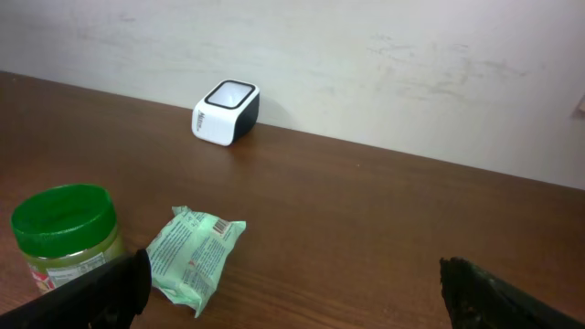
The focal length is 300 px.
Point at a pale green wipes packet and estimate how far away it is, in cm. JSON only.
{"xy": [189, 248], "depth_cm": 27.1}
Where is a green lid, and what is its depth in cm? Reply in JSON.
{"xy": [64, 220], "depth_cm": 20.6}
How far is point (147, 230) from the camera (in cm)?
33.8
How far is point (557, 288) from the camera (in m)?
0.330
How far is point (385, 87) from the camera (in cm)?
55.7
